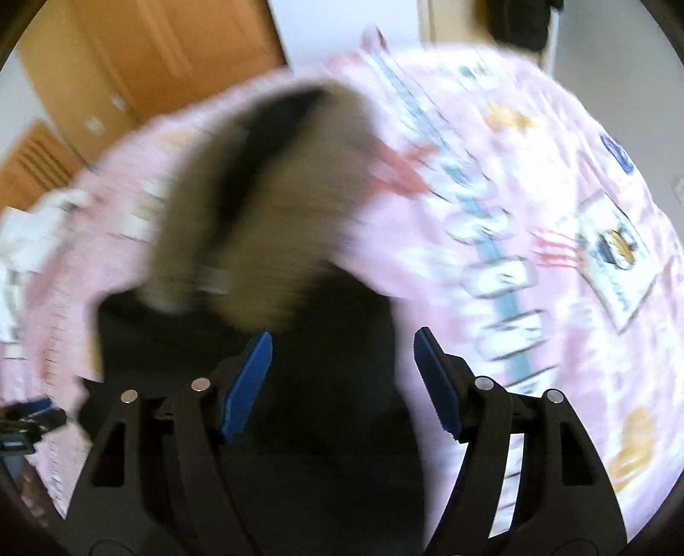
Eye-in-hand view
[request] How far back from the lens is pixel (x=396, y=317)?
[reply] That's 23.6 cm.
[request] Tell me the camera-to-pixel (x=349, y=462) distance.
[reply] I'd say 17.5 cm.
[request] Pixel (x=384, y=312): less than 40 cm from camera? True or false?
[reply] True.
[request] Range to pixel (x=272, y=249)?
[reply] Roughly 23.5 cm.
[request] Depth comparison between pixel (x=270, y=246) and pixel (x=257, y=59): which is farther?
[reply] Pixel (x=257, y=59) lies farther out.
